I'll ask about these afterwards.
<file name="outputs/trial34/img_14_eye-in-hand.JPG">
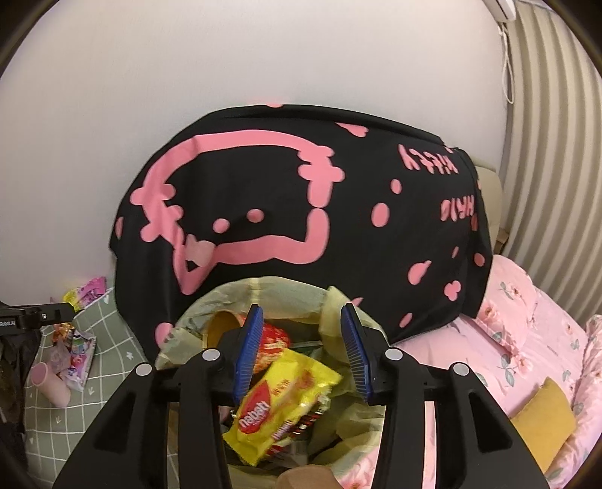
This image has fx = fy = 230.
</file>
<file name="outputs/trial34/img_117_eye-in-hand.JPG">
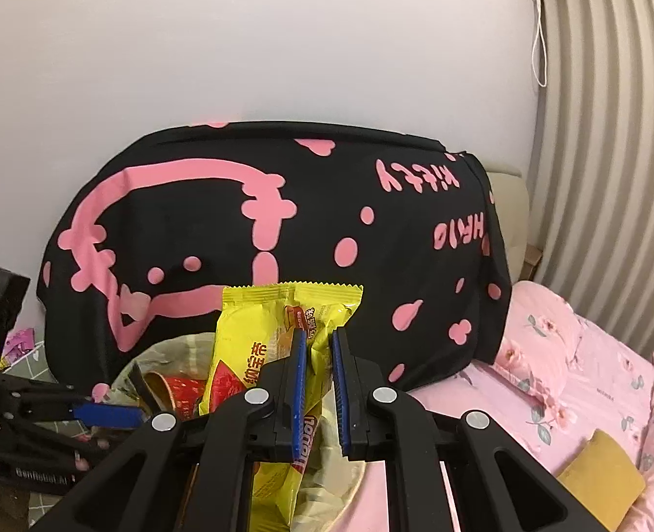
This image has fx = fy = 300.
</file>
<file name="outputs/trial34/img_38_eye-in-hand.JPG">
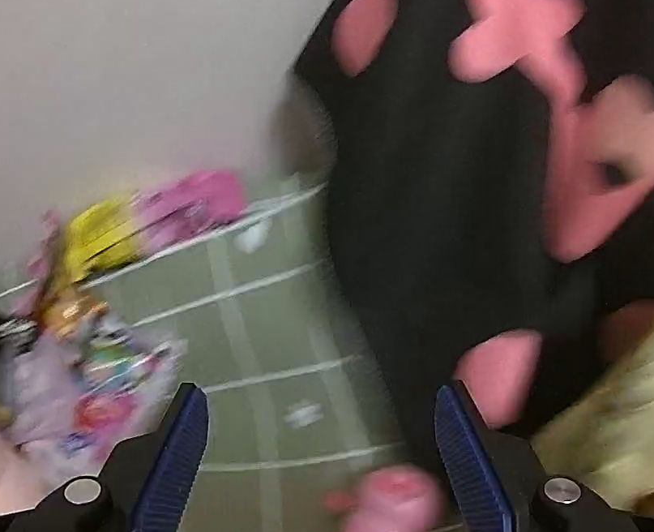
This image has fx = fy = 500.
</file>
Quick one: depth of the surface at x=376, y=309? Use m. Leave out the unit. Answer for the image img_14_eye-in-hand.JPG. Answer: 0.460
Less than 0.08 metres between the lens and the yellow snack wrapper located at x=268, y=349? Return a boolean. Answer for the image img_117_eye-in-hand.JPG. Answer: false
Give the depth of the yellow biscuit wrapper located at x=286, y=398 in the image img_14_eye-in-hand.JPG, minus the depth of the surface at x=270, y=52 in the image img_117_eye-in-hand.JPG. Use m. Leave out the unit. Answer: -0.185
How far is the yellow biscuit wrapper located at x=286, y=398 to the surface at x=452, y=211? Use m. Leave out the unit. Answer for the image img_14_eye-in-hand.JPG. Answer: 0.583
